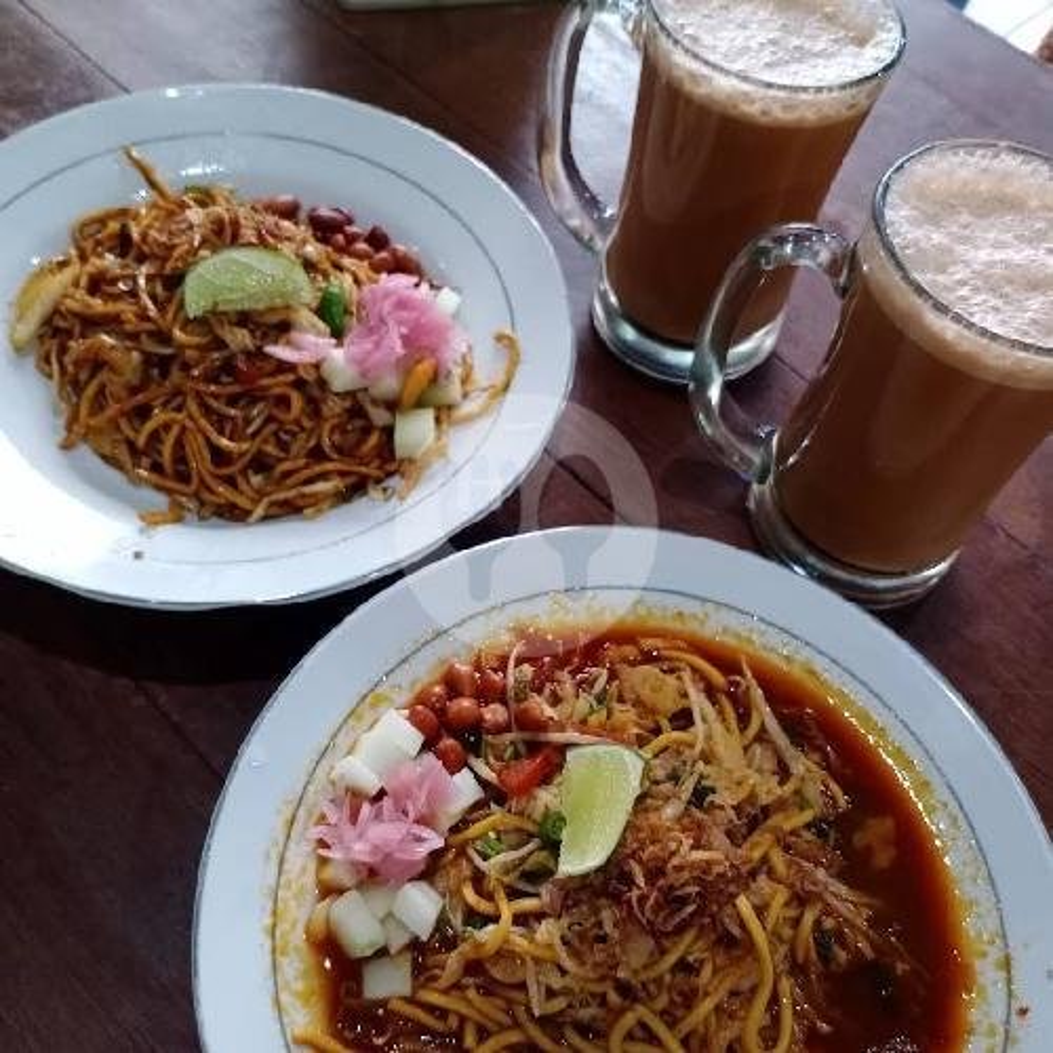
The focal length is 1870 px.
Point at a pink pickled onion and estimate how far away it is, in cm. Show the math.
Location: (388, 822)
Edges: (329, 858), (451, 780)
Apparent span = sqrt((451 - 329)^2 + (858 - 780)^2) = 145 px
Real span ≈ 3.9 cm
Distance from the camera = focal length * real span / apparent span = 1870 * 3.9 / 145 = 50.3 cm
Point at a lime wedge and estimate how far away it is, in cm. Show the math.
Location: (597, 803)
Edges: (575, 875), (613, 746)
Apparent span = sqrt((613 - 575)^2 + (875 - 746)^2) = 134 px
Real span ≈ 3.7 cm
Distance from the camera = focal length * real span / apparent span = 1870 * 3.7 / 134 = 51.6 cm
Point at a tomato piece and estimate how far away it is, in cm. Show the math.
Location: (529, 771)
Edges: (502, 786), (561, 755)
Apparent span = sqrt((561 - 502)^2 + (786 - 755)^2) = 67 px
Real span ≈ 1.9 cm
Distance from the camera = focal length * real span / apparent span = 1870 * 1.9 / 67 = 53.0 cm
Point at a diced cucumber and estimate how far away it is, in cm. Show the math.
Location: (388, 744)
Edges: (363, 763), (411, 725)
Apparent span = sqrt((411 - 363)^2 + (763 - 725)^2) = 61 px
Real span ≈ 1.7 cm
Distance from the camera = focal length * real span / apparent span = 1870 * 1.7 / 61 = 52.1 cm
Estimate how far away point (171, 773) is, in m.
0.530
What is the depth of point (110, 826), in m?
0.519
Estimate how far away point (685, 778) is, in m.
0.536
